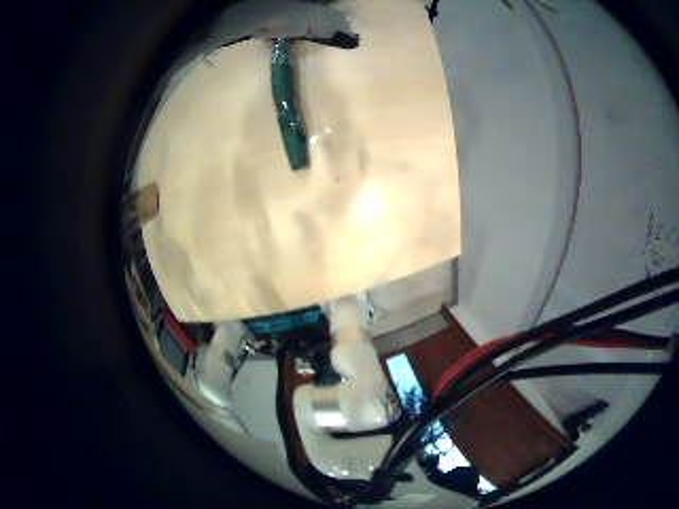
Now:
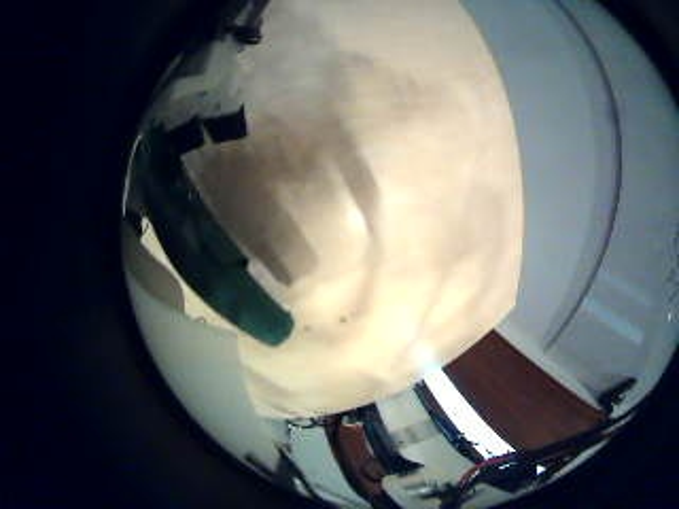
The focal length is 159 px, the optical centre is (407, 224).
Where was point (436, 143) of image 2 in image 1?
[399, 117]
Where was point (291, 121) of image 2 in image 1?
[347, 99]
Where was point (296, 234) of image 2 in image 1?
[337, 135]
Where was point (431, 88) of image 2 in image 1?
[402, 96]
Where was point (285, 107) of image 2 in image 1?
[346, 93]
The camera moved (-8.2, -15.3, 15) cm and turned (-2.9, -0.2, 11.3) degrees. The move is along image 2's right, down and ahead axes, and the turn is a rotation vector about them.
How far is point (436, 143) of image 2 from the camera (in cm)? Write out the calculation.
In image 1: (399, 117)
Lens distortion: too large to triangulate
Depth ~ 11.9 cm
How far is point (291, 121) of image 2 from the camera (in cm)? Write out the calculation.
In image 1: (347, 99)
Lens distortion: too large to triangulate
Depth ~ 7.5 cm
